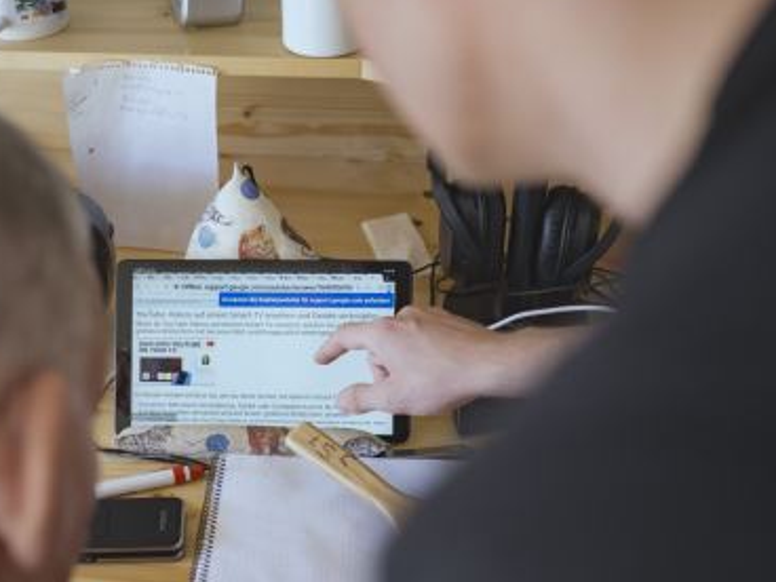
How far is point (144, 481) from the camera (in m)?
1.133
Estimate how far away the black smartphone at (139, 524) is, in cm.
107.6
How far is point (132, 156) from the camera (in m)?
1.392
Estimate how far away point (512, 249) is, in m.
1.261
